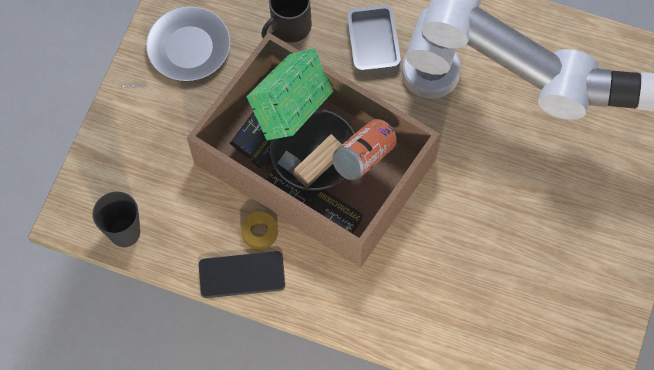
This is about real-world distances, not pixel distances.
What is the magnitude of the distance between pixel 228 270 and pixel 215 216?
0.113m

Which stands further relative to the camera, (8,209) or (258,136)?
(8,209)

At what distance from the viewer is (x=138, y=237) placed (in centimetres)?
240.9

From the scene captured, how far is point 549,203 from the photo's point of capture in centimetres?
243.1

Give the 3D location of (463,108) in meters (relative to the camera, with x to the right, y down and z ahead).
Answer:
(0.264, -0.148, 2.507)

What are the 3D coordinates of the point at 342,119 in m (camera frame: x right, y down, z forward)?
(0.029, -0.122, 2.402)

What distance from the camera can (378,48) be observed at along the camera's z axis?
2.555 meters

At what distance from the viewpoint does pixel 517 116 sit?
2.499 m

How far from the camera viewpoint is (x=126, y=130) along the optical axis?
250.2cm

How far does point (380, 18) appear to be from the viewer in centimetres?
258.1

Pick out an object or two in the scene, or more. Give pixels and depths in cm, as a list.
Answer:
- tray (373,41): 256.2 cm

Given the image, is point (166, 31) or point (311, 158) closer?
point (311, 158)

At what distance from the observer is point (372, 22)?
2.577 meters

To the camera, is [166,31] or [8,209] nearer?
[166,31]

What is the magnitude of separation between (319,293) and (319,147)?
26.6 centimetres

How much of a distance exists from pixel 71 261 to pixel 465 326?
1135 millimetres

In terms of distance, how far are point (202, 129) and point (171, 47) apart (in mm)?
264

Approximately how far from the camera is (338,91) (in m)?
2.445
